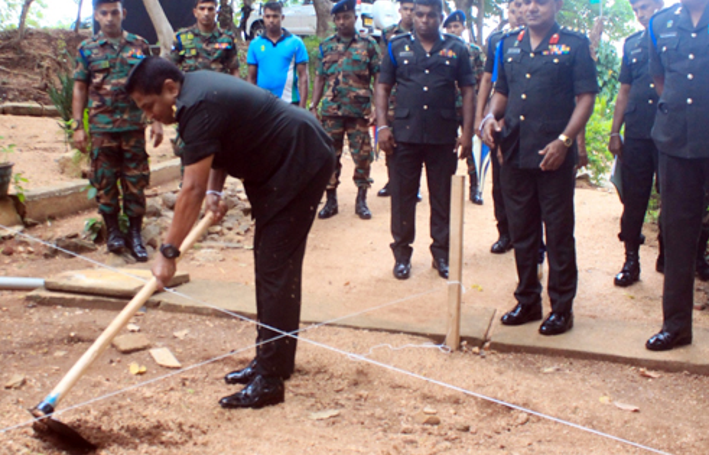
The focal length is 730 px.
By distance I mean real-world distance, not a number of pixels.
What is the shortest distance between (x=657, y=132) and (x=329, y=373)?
76.5 inches

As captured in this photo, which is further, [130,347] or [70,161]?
[70,161]

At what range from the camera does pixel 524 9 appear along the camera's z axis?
3.76 meters

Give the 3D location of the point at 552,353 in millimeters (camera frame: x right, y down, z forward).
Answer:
(986, 628, 3730)

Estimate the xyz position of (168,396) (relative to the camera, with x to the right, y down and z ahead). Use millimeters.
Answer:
(-826, 748, 3185)

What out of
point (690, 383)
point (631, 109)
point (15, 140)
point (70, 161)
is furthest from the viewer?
point (15, 140)

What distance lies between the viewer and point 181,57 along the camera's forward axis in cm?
583

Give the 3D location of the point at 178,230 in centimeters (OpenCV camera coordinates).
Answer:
(-70, 1, 285)

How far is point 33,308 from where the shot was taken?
425 cm

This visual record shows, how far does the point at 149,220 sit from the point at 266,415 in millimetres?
3384

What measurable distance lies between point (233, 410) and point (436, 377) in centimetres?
97

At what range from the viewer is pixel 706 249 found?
522 cm

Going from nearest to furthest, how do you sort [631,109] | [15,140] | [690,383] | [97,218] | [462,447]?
[462,447]
[690,383]
[631,109]
[97,218]
[15,140]

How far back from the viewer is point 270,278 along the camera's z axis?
3169 millimetres

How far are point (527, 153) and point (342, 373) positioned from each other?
1.46m

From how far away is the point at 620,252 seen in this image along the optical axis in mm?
5764

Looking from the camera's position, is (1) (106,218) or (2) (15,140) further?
(2) (15,140)

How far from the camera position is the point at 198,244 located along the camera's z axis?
5.90 metres

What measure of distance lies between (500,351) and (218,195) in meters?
1.66

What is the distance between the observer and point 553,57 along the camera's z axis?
375 cm

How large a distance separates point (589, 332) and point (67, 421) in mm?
2600

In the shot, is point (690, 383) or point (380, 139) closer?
point (690, 383)

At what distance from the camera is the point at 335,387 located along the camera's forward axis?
3366 millimetres
